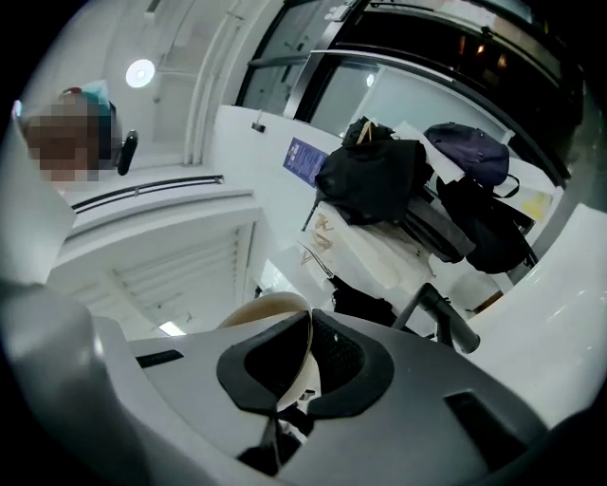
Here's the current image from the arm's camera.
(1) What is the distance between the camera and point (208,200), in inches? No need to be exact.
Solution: 55 inches.
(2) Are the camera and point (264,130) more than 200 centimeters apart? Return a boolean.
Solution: False
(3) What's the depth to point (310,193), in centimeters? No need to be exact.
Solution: 119 centimeters.
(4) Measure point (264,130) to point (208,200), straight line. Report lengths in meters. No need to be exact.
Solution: 1.01 meters.
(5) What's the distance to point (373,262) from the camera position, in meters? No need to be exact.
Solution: 0.61 meters.
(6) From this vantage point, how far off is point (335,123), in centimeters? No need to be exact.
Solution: 124 centimeters.
